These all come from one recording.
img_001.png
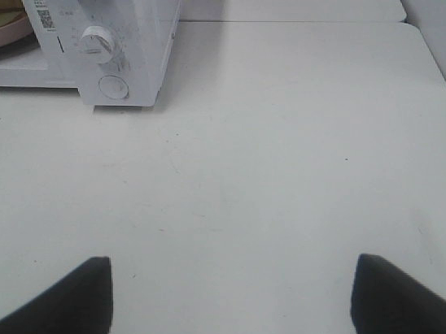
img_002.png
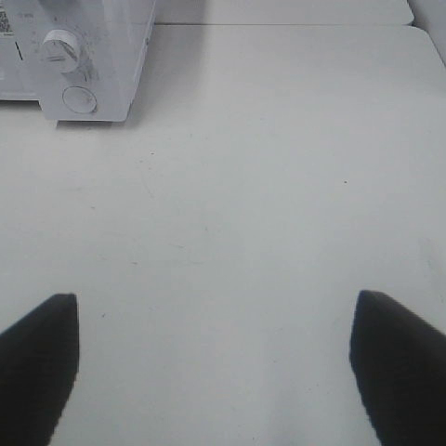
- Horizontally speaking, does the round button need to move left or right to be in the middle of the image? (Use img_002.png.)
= right
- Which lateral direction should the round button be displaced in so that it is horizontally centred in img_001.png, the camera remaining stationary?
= right
